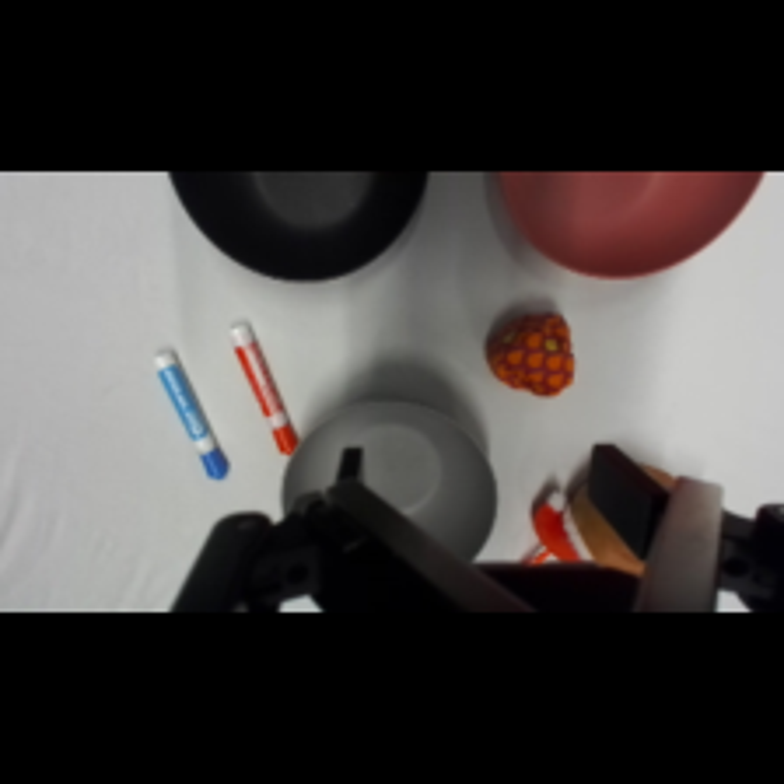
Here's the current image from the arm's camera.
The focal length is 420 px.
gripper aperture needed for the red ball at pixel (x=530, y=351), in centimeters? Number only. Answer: 6.0
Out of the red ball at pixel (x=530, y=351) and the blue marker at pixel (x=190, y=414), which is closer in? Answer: red ball
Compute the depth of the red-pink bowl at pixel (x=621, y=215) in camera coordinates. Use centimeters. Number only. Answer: 33.1
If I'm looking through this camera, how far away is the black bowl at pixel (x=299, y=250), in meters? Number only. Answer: 0.332
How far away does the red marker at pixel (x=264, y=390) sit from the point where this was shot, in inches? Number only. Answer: 14.3
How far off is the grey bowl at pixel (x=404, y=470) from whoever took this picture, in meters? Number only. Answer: 0.392
